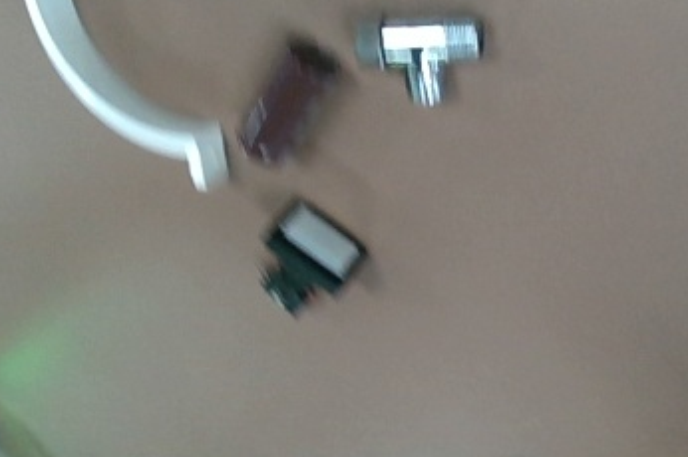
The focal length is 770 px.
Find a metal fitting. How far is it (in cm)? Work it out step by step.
Position in the image: (426, 52)
Edges: (419, 18), (419, 104)
Apparent size = 104 - 18 = 86 px
True size ≈ 3.9 cm
Depth = focal length * true size / apparent size = 770 * 3.9 / 86 = 34.9 cm
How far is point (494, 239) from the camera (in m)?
0.405
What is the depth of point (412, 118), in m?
0.386
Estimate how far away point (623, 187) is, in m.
0.374
